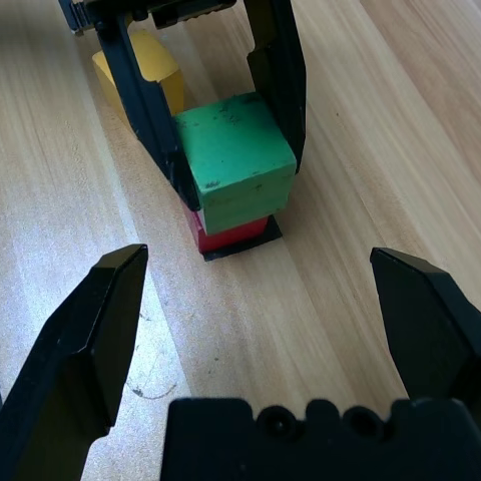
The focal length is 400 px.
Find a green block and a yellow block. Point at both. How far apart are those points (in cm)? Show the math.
Green block: pixel (242, 159), depth ≈ 15.6 cm
Yellow block: pixel (158, 67), depth ≈ 22.9 cm
Offset across the image ≈ 8.2 cm
Depth offset = 22.9 − 15.6 = 7.3 cm
Total distance = √(offset across the image² + depth offset²) = √(8.2² + 7.3²) = 11.0 cm
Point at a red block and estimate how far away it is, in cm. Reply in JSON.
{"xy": [225, 241], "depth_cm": 22.4}
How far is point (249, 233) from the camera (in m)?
0.227
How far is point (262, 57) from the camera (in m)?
0.157
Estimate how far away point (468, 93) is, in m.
0.284
